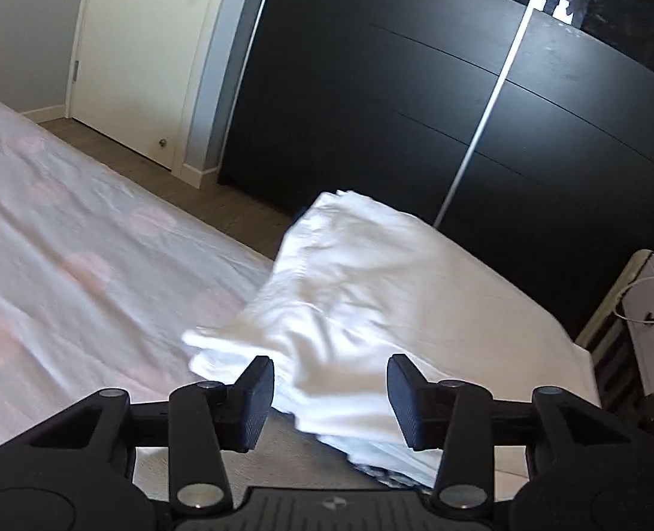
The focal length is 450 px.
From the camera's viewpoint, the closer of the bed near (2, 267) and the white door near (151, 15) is the bed.
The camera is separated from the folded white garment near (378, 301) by 31.7 cm.
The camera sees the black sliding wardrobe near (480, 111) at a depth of 121.9 cm.
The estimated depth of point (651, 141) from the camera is 102.0 cm.
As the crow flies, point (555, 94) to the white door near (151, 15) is 148.1 cm.
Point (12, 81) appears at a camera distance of 147.8 cm.
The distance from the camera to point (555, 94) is 110.1 cm.
